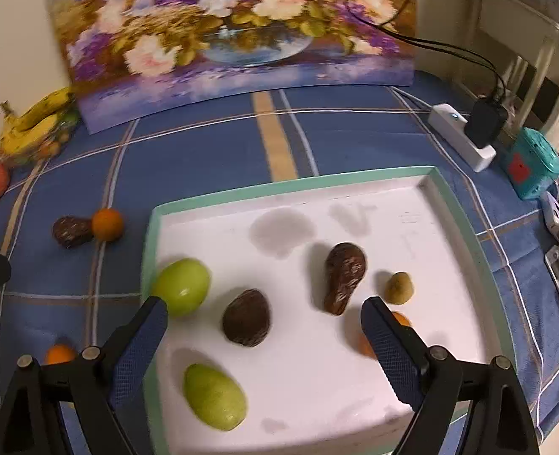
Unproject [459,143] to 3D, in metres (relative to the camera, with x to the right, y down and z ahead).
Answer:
(0.255, -0.117, 0.285)

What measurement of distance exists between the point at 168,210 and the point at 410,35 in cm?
45.6

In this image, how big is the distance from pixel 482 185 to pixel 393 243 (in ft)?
0.588

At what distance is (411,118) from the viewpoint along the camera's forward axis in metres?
0.326

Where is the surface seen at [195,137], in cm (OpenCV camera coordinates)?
(-10.5, -11.5, 30.2)

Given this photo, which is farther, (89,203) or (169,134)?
(169,134)

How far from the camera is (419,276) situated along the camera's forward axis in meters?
0.204

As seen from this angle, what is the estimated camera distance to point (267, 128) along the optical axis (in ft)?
0.984

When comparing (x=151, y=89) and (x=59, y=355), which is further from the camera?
(x=151, y=89)

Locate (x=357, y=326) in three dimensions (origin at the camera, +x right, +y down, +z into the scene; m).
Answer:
(0.061, 0.076, 0.184)

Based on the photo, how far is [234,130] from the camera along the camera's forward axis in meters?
0.303

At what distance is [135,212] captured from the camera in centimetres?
24.5

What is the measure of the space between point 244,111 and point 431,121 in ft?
0.911

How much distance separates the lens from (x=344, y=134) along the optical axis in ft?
0.967

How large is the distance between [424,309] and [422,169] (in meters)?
0.139

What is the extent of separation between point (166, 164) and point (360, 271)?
23.9 cm

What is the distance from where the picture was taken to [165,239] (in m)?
0.223

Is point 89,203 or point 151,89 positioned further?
point 151,89

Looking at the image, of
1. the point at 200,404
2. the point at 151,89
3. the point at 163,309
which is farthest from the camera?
the point at 151,89

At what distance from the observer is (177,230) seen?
23.1 centimetres

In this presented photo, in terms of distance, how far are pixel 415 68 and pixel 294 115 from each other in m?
0.368

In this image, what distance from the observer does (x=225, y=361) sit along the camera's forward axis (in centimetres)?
17.2

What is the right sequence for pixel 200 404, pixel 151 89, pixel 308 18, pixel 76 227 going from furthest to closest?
1. pixel 151 89
2. pixel 308 18
3. pixel 76 227
4. pixel 200 404
